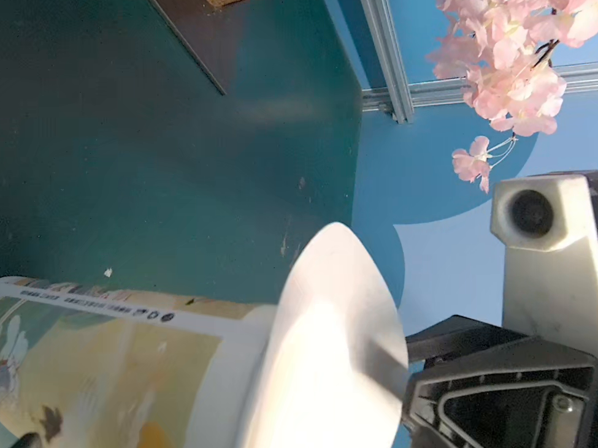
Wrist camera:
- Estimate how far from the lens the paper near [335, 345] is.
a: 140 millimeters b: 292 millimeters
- a
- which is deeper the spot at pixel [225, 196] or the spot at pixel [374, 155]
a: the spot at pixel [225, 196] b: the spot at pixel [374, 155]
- b
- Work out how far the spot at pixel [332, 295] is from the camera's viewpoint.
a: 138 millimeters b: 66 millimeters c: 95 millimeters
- a
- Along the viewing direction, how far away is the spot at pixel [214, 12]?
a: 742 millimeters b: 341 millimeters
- b
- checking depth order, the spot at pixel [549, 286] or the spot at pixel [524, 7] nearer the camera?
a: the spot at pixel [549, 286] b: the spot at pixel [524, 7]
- a
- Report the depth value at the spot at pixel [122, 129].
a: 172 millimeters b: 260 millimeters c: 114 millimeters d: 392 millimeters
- b
